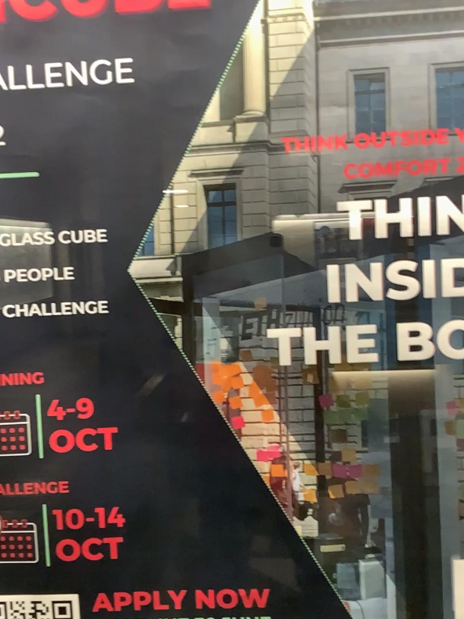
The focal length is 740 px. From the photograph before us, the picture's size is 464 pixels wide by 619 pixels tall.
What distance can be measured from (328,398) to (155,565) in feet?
1.11

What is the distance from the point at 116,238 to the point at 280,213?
222 millimetres

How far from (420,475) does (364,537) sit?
12cm

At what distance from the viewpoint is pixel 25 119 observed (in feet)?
3.24

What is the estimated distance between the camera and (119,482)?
1026mm

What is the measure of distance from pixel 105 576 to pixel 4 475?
0.20m

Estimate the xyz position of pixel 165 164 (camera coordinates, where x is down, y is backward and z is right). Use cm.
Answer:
(-19, -98, -9)

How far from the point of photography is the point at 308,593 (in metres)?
1.02

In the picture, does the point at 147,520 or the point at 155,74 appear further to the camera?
the point at 147,520

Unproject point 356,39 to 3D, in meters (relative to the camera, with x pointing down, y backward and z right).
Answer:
(-0.35, -0.94, 0.16)

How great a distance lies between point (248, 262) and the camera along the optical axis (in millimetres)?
981

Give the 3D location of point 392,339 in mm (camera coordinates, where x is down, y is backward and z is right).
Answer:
(40, -978, 213)

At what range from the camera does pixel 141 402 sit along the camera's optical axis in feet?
3.33

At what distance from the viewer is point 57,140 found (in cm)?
99

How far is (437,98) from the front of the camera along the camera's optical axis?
0.95 m

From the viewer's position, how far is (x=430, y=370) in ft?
3.21

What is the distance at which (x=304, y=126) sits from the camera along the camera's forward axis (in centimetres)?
95

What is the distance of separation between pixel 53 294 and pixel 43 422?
179 millimetres

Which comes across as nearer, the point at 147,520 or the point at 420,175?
the point at 420,175

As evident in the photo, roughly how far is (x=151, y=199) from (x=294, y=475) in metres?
0.42
